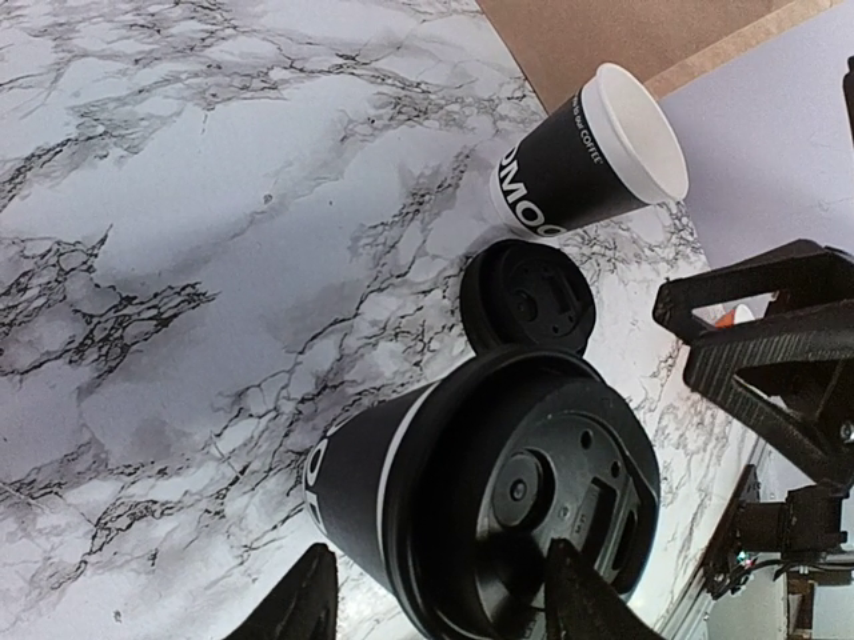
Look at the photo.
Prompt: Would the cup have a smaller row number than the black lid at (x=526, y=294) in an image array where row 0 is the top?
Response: yes

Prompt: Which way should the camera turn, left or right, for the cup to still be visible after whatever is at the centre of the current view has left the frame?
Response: right

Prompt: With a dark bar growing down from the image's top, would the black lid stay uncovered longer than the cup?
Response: yes

